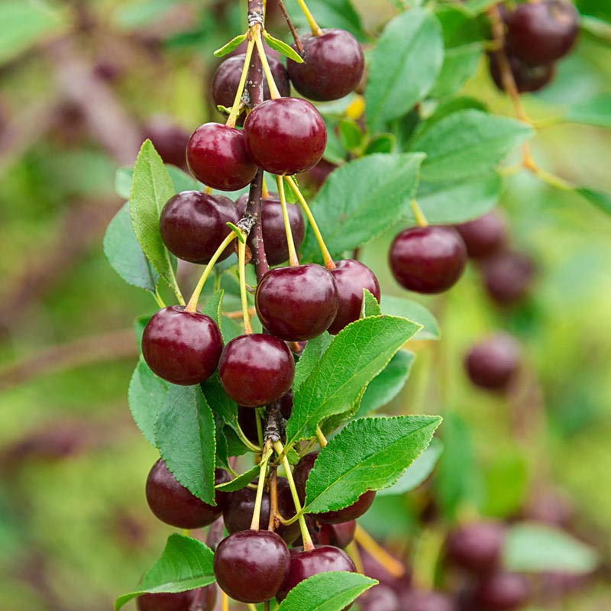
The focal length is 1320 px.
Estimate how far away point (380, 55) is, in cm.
37.9
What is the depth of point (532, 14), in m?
0.399
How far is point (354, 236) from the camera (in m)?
0.336
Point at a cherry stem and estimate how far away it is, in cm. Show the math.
Location: (311, 223)
Opposite edges: (289, 176), (333, 269)
Span in pixels = sqrt((333 - 289)^2 + (269 - 176)^2) = 103 px
Real span ≈ 2.3 cm
Depth = focal length * real span / span in pixels = 1320 * 2.3 / 103 = 29.5 cm
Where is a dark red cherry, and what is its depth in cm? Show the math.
Location: (181, 499)
Opposite edges: (146, 486), (220, 514)
Span in pixels = sqrt((220 - 146)^2 + (514 - 486)^2) = 79 px
Real span ≈ 1.8 cm
Depth = focal length * real span / span in pixels = 1320 * 1.8 / 79 = 30.1 cm
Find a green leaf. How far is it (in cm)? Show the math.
Location: (150, 210)
Opposite edges: (144, 143), (176, 294)
Span in pixels = sqrt((176 - 144)^2 + (294 - 143)^2) = 154 px
Real span ≈ 3.5 cm
Depth = focal length * real span / span in pixels = 1320 * 3.5 / 154 = 30.0 cm
